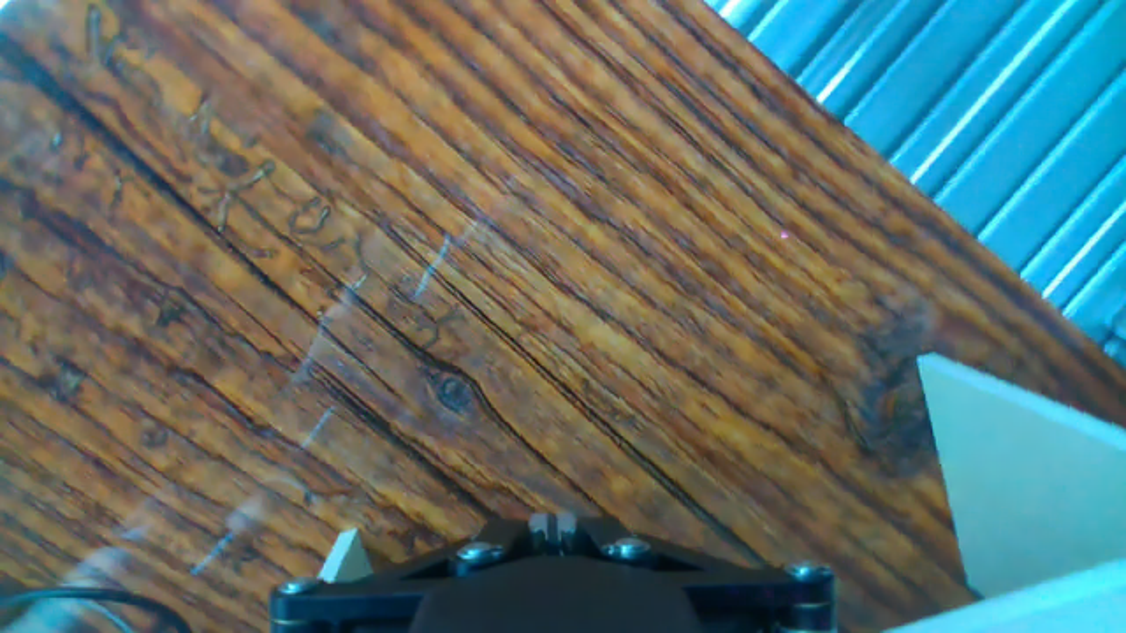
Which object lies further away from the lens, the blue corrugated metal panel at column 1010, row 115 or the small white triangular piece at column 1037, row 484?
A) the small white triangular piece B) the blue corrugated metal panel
B)
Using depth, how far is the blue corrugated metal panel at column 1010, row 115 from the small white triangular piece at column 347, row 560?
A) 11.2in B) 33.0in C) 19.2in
C)
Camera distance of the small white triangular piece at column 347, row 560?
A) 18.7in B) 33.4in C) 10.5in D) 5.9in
A)
